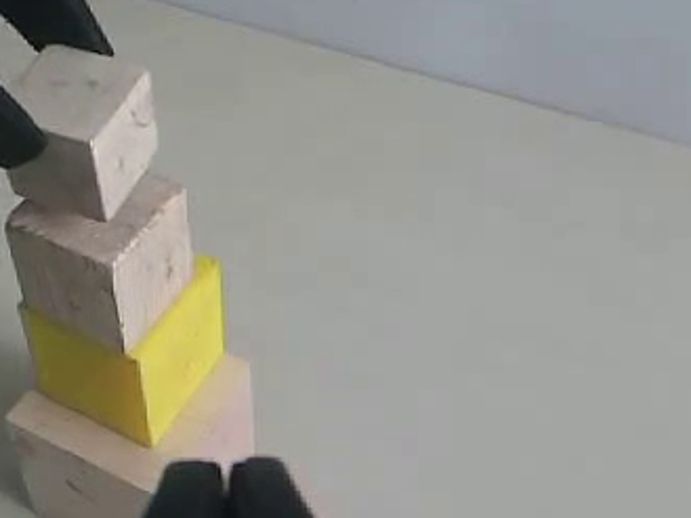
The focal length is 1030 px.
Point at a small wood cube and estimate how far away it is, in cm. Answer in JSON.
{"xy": [93, 105], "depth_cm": 34.2}
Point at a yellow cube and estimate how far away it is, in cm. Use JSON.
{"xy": [135, 393], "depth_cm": 41.3}
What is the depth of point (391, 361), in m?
0.568
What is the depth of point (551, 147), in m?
0.688
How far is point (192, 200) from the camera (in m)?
0.675
